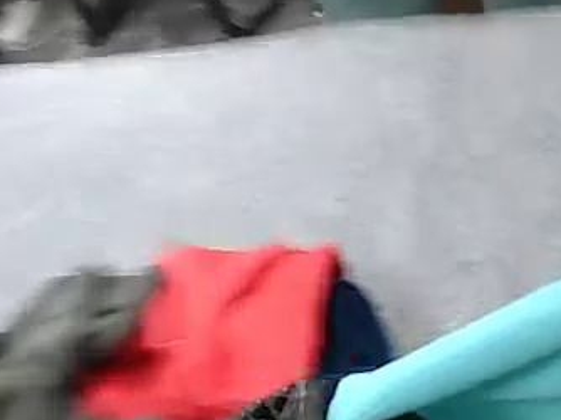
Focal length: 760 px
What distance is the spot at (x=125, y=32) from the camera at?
192.1 cm.

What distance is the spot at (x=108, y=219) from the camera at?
42.4 cm.

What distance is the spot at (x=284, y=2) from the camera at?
178.6 cm.

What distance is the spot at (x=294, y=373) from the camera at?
22.4 cm.

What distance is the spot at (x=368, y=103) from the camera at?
41.3 cm.

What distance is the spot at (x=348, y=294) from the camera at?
29.2 cm.

